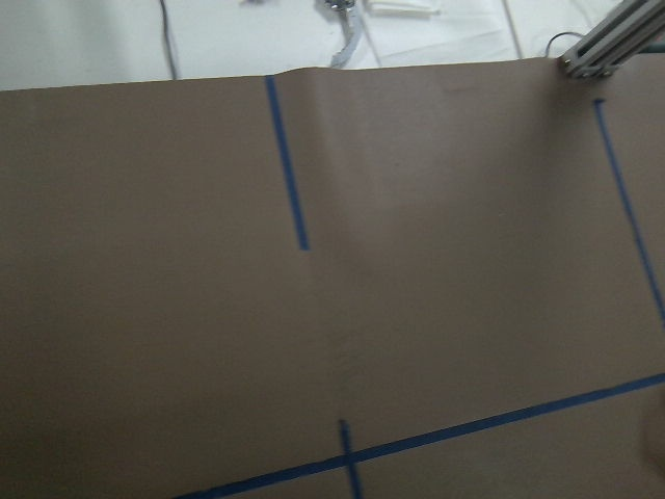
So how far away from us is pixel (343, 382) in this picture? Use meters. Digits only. 0.473
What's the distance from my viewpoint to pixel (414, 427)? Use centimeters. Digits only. 47.8
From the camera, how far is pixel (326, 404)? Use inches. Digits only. 18.3
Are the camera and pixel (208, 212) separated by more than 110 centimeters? No
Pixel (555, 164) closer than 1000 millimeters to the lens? Yes
